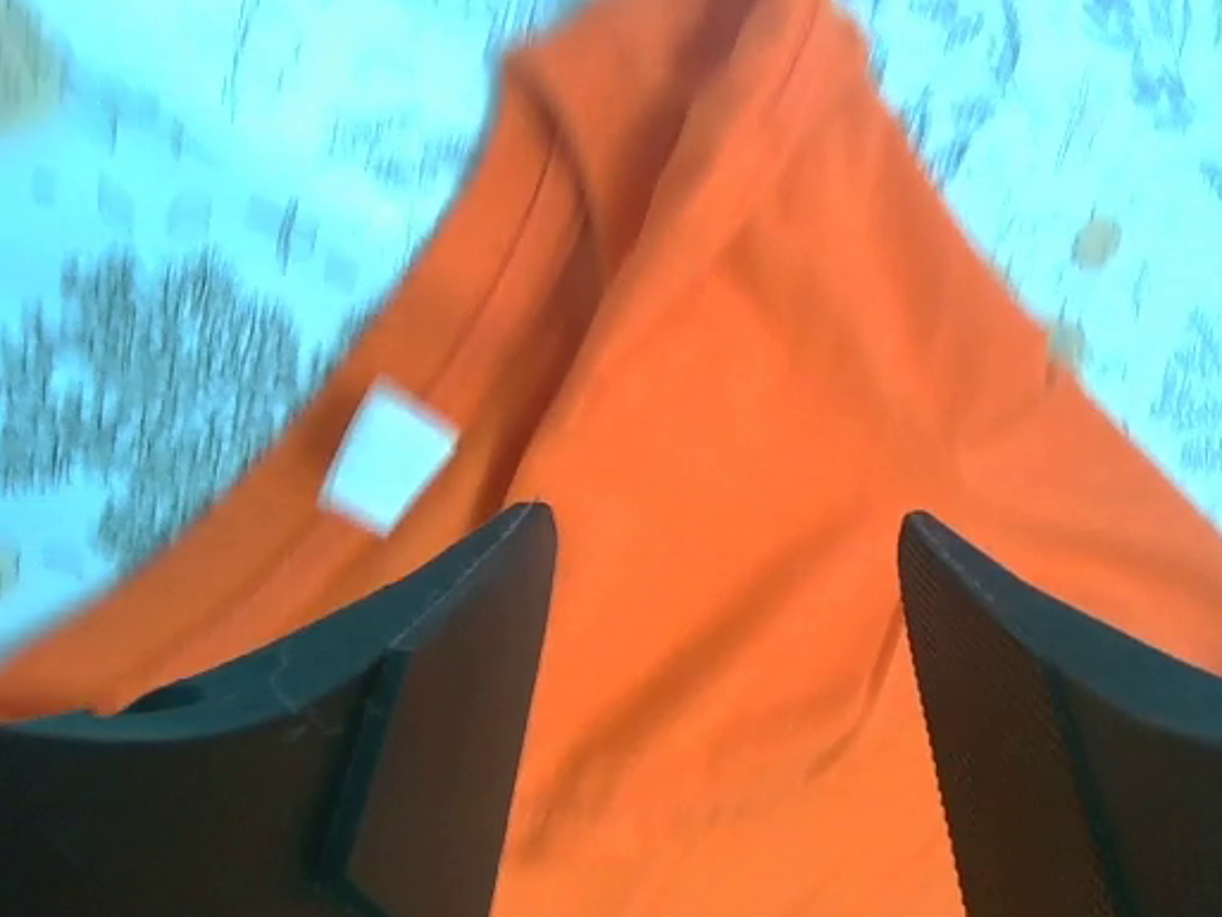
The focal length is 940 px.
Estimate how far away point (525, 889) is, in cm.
26.3
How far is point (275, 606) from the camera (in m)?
0.203
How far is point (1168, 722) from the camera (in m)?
0.066
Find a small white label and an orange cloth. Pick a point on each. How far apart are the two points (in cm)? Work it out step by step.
Small white label: at (398, 444), depth ≈ 20.4 cm
Orange cloth: at (701, 315), depth ≈ 22.0 cm
Gap across the image ≈ 7.2 cm
Depth gap = 22.0 - 20.4 = 1.6 cm
Distance = √(gap across the image² + depth gap²) = √(7.2² + 1.6²) = 7.4 cm
